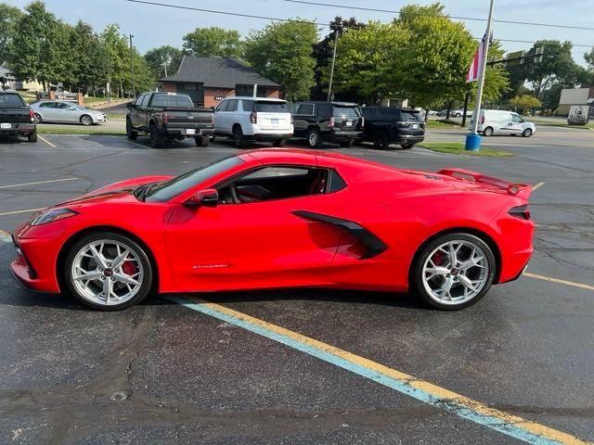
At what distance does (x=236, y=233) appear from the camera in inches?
150

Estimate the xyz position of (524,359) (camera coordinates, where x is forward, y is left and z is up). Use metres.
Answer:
(3.37, -1.62, -0.97)

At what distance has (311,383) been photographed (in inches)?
117

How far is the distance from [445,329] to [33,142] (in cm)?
1826

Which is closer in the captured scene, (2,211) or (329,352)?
(329,352)

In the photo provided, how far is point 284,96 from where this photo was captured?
2670 inches

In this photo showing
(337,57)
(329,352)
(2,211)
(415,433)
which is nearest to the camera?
(415,433)

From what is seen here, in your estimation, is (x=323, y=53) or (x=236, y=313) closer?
(x=236, y=313)

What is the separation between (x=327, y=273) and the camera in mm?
4012

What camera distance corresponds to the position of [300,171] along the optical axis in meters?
4.38

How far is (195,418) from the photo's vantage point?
260 centimetres

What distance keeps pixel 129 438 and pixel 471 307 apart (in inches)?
120

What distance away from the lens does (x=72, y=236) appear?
373 cm

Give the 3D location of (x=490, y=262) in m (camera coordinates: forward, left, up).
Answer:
(4.08, -1.66, -0.35)

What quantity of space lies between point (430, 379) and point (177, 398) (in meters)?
1.58

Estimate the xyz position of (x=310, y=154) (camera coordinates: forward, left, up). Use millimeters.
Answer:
(4328, -123, 621)

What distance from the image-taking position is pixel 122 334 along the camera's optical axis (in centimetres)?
353

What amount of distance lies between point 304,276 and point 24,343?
2.13 m

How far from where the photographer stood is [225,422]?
2582 millimetres

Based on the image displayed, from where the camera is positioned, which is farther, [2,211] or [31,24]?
[31,24]

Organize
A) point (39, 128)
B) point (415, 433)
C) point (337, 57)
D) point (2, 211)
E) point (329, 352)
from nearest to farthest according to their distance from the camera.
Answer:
1. point (415, 433)
2. point (329, 352)
3. point (2, 211)
4. point (39, 128)
5. point (337, 57)

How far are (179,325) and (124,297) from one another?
0.56m

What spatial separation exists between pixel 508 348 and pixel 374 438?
1.57 meters
